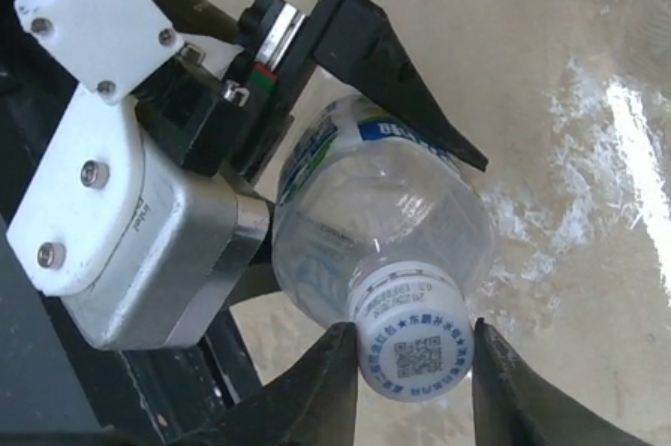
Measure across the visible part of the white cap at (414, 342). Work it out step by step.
Actual size ≈ 3.4 cm
Edges: (398, 262), (426, 399)
Size in pixels = √((426 − 398)² + (399 − 262)²) = 140 px
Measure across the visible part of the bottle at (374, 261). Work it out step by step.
Actual size ≈ 6.6 cm
Edges: (313, 318), (461, 181)
Size in pixels = √((461 − 313)² + (318 − 181)²) = 202 px
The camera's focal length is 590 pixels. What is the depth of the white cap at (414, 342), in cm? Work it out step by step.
Distance = focal length × actual size ÷ size in pixels = 590 × 3.4 ÷ 140 = 14.3 cm
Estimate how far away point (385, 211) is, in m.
0.176
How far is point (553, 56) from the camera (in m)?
0.329
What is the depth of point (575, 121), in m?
0.334
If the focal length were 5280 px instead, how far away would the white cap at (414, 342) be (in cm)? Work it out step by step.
Distance = focal length × actual size ÷ size in pixels = 5280 × 3.4 ÷ 140 = 128.2 cm
